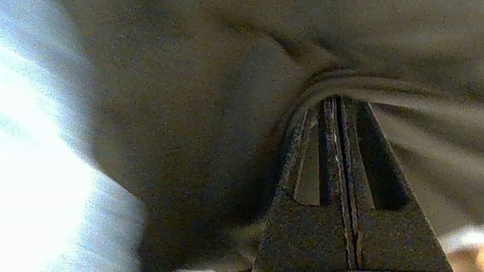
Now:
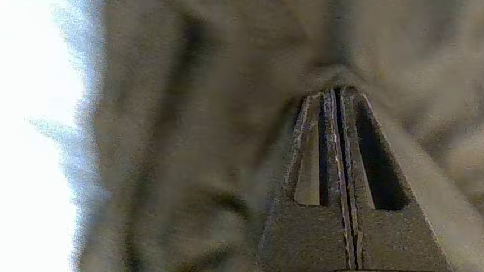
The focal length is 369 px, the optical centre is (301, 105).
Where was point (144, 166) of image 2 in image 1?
[123, 29]
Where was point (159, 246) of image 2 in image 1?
[172, 127]
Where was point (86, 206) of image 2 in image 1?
[73, 88]
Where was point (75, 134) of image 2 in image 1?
out of view
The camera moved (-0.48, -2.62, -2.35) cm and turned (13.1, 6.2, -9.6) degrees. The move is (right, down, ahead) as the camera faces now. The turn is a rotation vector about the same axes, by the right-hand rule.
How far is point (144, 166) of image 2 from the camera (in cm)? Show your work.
Same point in image 1: (123, 29)
Lens distortion: small
Corrected for the turn = (123, 29) rotated by (-13.1, -6.2, 9.6) degrees = (86, 80)
Disparity in y = 80 - 166 = -86 px
Pixels from centre = 80 - 105 = -25 px
Depth = (focal length * move down - pixels from centre * move ahead) / disparity = (369 * (-2.62) - (-25) * (-2.35)) / (-86) = (-966.78 - 58.75) / (-86) = -1025.53 / (-86) = 11.9 cm
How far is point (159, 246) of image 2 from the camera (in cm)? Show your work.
Same point in image 1: (172, 127)
Lens distortion: small
Corrected for the turn = (172, 127) rotated by (-13.1, -6.2, 9.6) degrees = (110, 189)
Disparity in y = 189 - 246 = -57 px
Pixels from centre = 189 - 105 = 84 px
Depth = (focal length * move down - pixels from centre * move ahead) / disparity = (369 * (-2.62) - 84 * (-2.35)) / (-57) = (-966.78 - (-197.4)) / (-57) = -769.38 / (-57) = 13.5 cm
